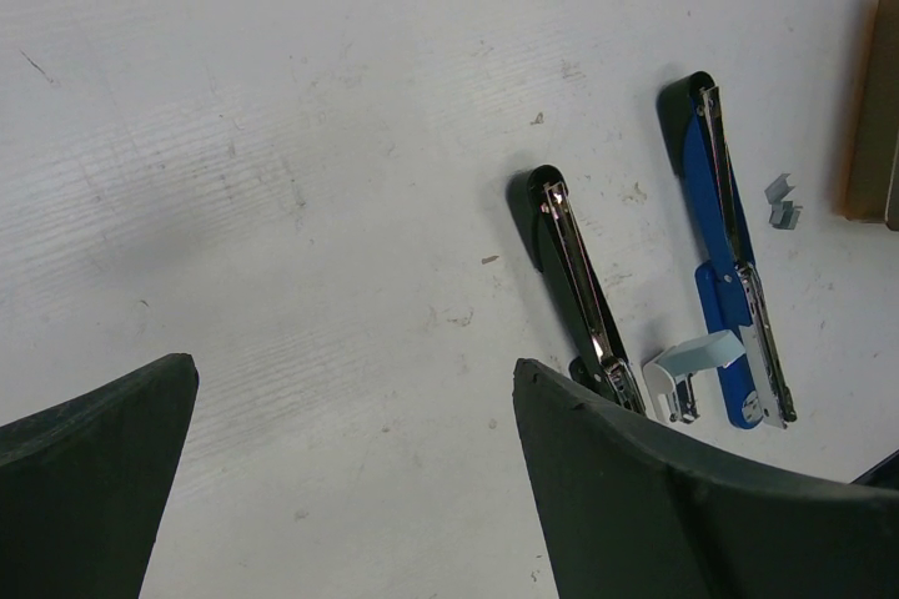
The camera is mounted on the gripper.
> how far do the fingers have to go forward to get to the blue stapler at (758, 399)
13.9 centimeters
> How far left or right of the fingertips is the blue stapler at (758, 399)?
32.0 centimeters right
